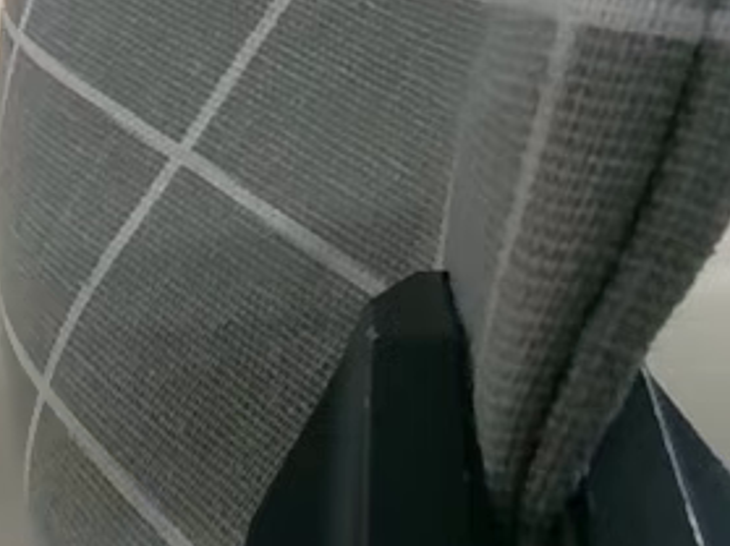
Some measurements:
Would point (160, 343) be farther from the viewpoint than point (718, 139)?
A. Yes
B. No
A. Yes
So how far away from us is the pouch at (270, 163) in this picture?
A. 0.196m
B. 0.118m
B. 0.118m
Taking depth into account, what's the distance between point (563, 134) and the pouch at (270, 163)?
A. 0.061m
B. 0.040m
A. 0.061m
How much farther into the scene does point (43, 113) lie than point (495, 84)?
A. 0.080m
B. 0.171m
A. 0.080m
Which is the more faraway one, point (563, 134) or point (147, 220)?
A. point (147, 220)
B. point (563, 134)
A. point (147, 220)
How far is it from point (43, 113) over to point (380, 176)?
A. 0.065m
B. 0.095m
A. 0.065m
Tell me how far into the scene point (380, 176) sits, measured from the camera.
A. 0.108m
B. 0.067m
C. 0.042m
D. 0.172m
A. 0.108m
